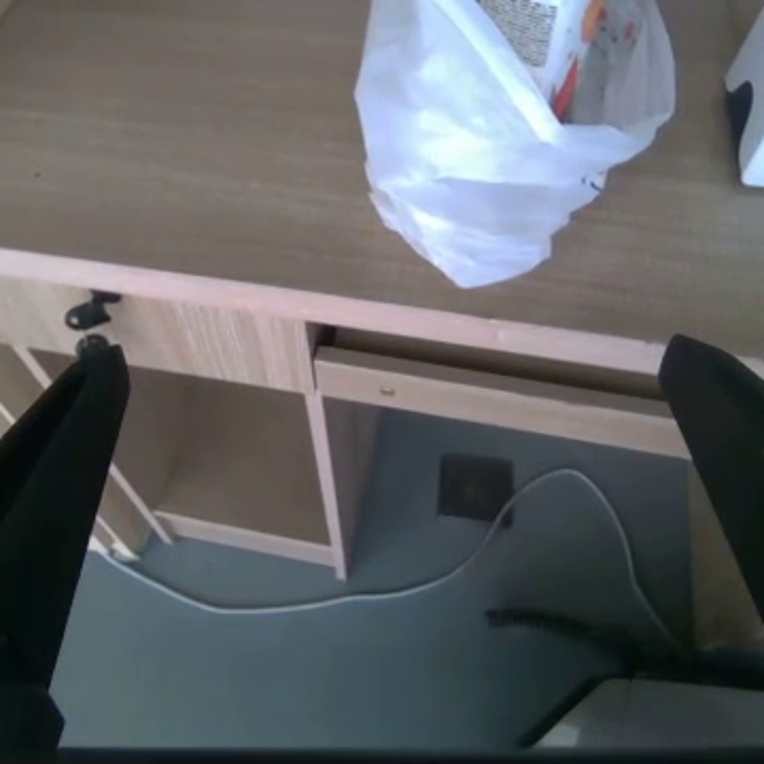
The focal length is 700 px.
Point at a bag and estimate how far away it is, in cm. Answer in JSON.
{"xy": [499, 128], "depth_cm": 31.7}
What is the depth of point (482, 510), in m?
1.077
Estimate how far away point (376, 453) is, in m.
1.136
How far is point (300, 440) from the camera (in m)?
1.029
